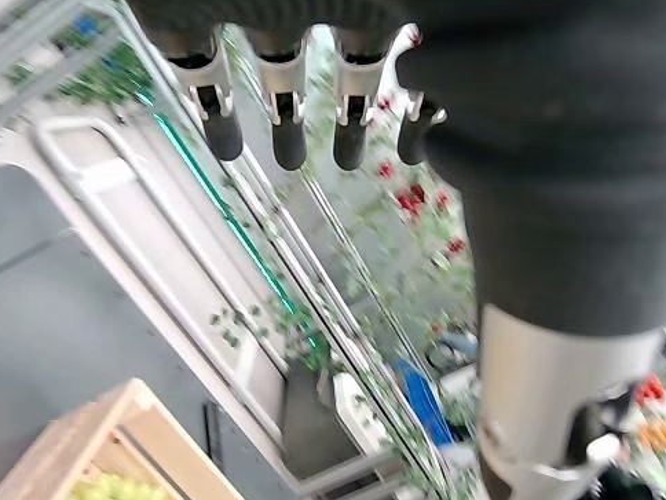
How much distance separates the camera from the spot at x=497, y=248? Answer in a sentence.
The distance between the lens and the spot at x=497, y=248 is 8.6 cm.

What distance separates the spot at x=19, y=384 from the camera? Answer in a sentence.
The spot at x=19, y=384 lies at roughly 55.6 cm from the camera.

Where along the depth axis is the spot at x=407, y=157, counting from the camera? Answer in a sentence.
The picture puts the spot at x=407, y=157 at a depth of 16.2 cm.

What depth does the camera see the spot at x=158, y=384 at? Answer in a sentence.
Along the camera's viewing axis, the spot at x=158, y=384 is 84.5 cm out.

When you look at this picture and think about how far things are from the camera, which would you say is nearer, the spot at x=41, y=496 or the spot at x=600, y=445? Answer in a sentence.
Between the spot at x=600, y=445 and the spot at x=41, y=496, the nearer to the camera turns out to be the spot at x=600, y=445.

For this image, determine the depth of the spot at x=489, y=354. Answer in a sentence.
By my estimate, the spot at x=489, y=354 is 11.4 cm from the camera.

